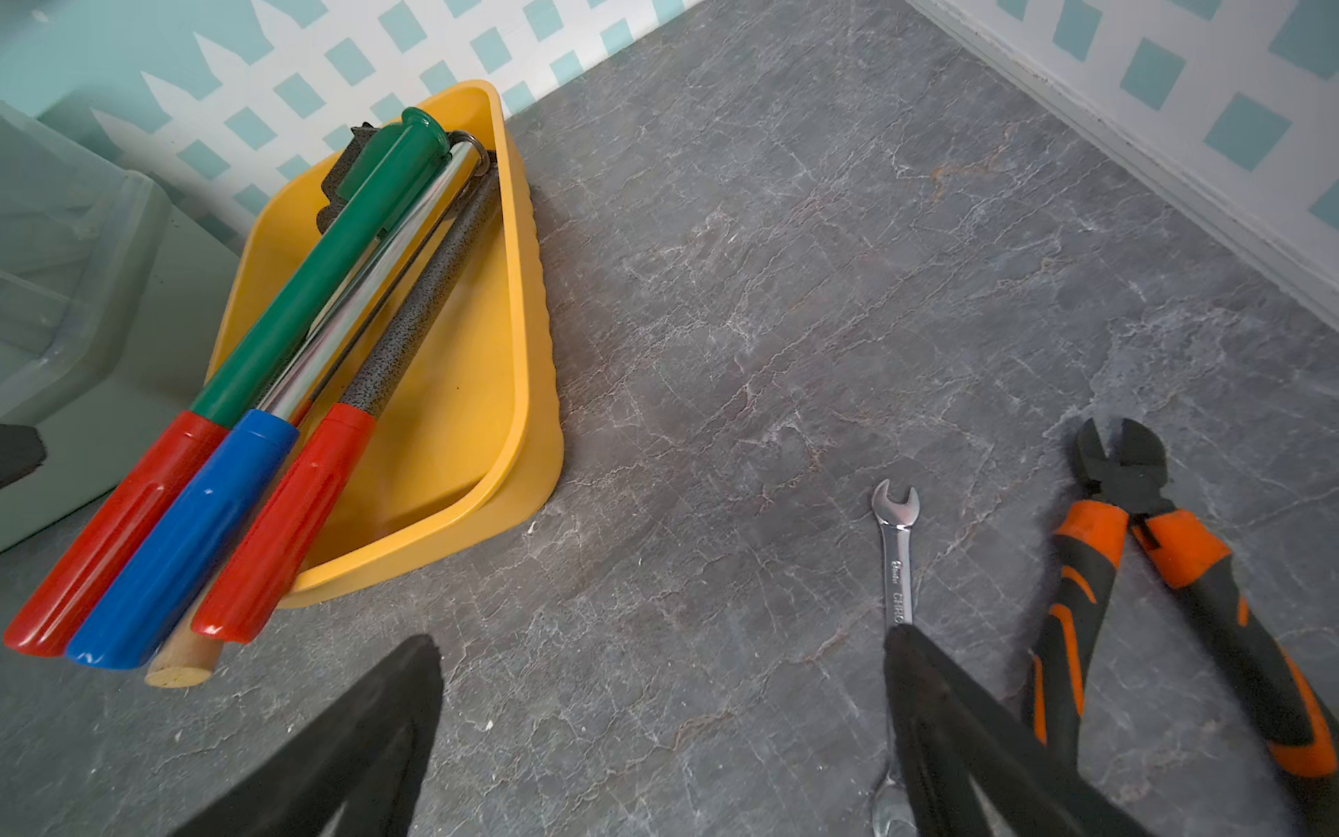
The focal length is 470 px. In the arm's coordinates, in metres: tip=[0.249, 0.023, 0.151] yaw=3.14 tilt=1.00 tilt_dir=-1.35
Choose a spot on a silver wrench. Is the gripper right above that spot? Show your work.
Silver wrench: at (890, 812)
Spot straight below the gripper: (764, 675)
Gap right in the image: about 0.044 m
Gap up in the image: about -0.043 m
Image right, in the arm's axes = (cos(yaw), sin(yaw)) = (cos(3.14), sin(3.14)) = (-1.000, 0.002)
Image up, in the arm's axes = (-sin(yaw), cos(yaw)) = (-0.002, -1.000)
Move = gap right * image right + gap up * image up = 0.044 * (-1.000, 0.002) + (-0.043) * (-0.002, -1.000) = (-0.044, 0.043) m
Goal = tip + move = (0.249, 0.023) + (-0.044, 0.043) = (0.205, 0.066) m
Distance to move = sqrt((-0.044)^2 + 0.043^2) = 0.062 m
Lined up (within 0.02 m)? 0.062 >= 0.02, so no
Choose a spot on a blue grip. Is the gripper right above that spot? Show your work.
Blue grip: at (155, 588)
Spot straight below the gripper: (764, 675)
Gap right in the image: about -0.247 m
Gap up in the image: about 0.030 m
Image right, in the arm's axes = (cos(yaw), sin(yaw)) = (cos(3.14), sin(3.14)) = (-1.000, 0.002)
Image up, in the arm's axes = (-sin(yaw), cos(yaw)) = (-0.002, -1.000)
Move = gap right * image right + gap up * image up = -0.247 * (-1.000, 0.002) + 0.030 * (-0.002, -1.000) = (0.247, -0.030) m
Goal = tip + move = (0.249, 0.023) + (0.247, -0.030) = (0.496, -0.007) m
Distance to move = sqrt(0.247^2 + (-0.030)^2) = 0.249 m
Lined up (within 0.02 m)? 0.249 >= 0.02, so no
